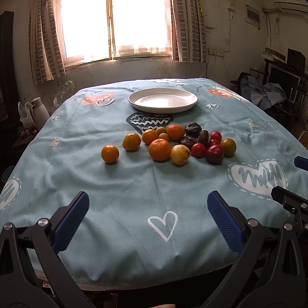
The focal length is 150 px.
Euclidean the empty white plate @ [163, 99]–the white jug @ [38, 108]: 93.6 cm.
gripper opening for the spotted yellow fruit @ [180, 154]: 3.7 cm.
farther from viewpoint the spotted yellow fruit @ [180, 154] vs the empty white plate @ [163, 99]: The empty white plate.
